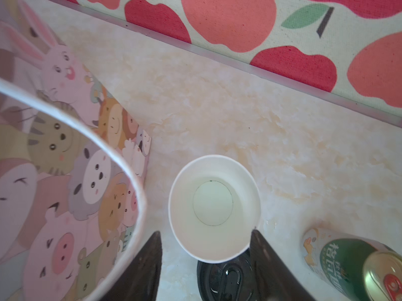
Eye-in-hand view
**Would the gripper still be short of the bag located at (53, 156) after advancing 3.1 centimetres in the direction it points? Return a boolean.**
true

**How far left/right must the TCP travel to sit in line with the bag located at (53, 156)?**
11 centimetres to the left

